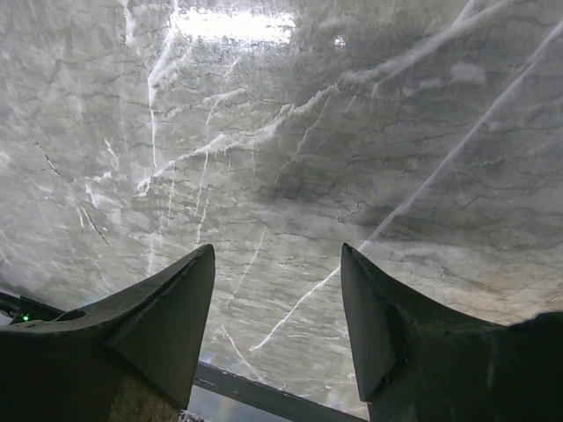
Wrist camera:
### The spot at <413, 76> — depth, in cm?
9.7 cm

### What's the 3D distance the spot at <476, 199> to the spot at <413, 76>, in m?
0.051 m

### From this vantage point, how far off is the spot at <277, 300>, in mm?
228 mm

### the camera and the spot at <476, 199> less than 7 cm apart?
No

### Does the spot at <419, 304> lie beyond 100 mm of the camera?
No

